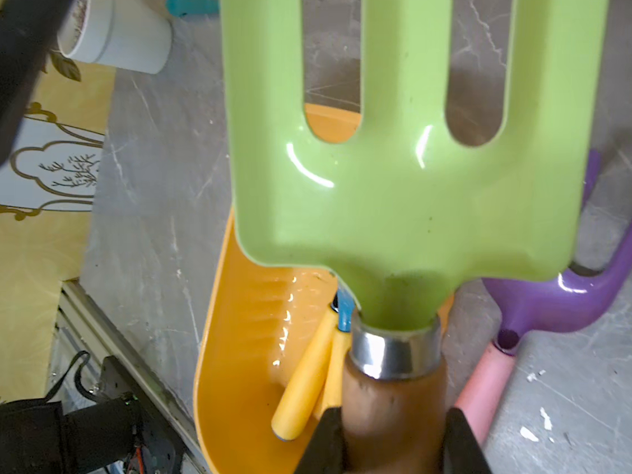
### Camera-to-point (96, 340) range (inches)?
About 23.8in.

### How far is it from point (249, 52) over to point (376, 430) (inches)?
About 2.9in.

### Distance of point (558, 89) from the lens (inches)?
About 2.5in.

